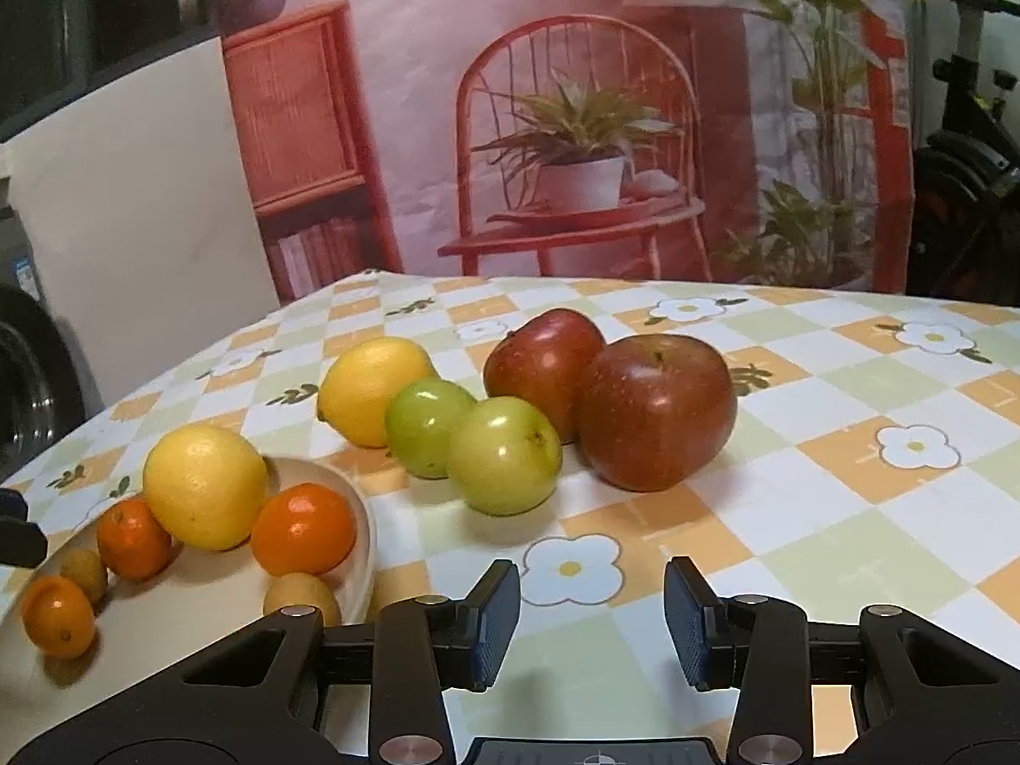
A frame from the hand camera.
<question>Estimate the camera's range to the plate located at (154,623).</question>
<answer>19.8 centimeters.</answer>
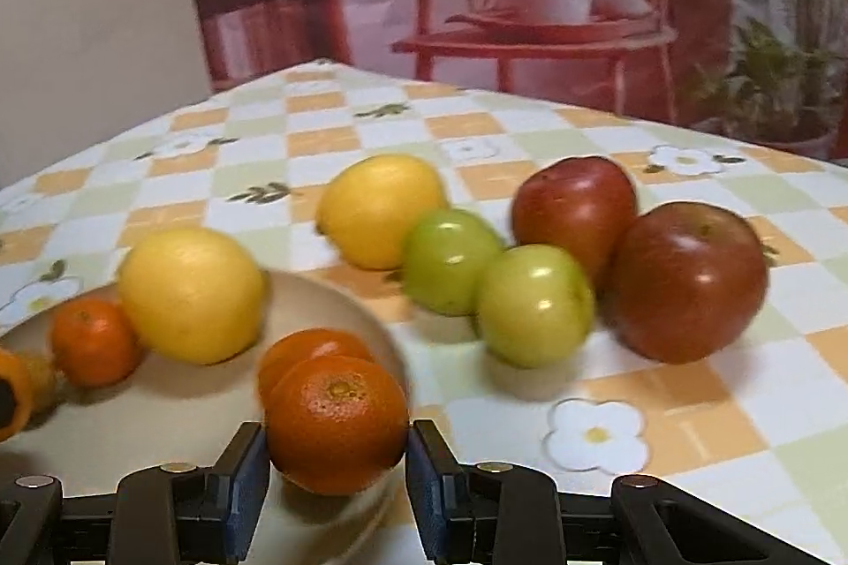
<question>Estimate the camera's range to the tangerine located at (335,418).</question>
<answer>13.4 centimeters.</answer>
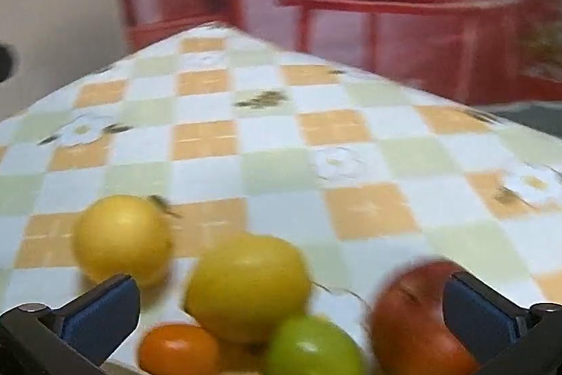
<question>Estimate the camera's range to the yellow fruit located at (248,283).</question>
<answer>22.9 centimeters.</answer>
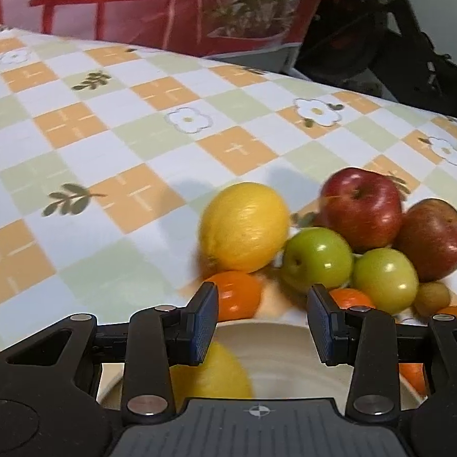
<question>Estimate the camera's range to the green apple located at (318,256).</question>
<answer>23.4 centimeters.</answer>
